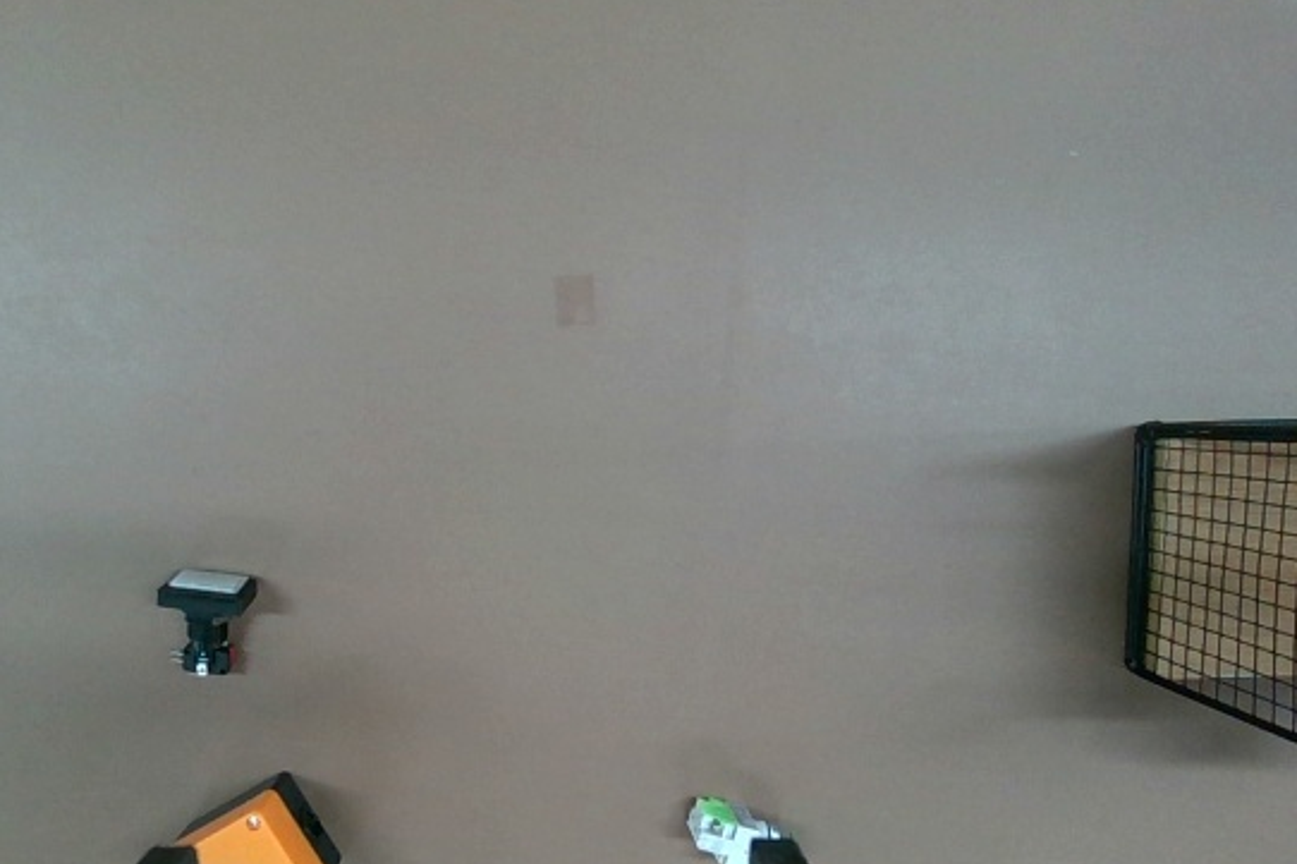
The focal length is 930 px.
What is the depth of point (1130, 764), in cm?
59.0
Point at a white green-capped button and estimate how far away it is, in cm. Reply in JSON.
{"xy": [728, 831], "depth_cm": 55.3}
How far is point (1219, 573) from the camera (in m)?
0.53
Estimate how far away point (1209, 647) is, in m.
0.54
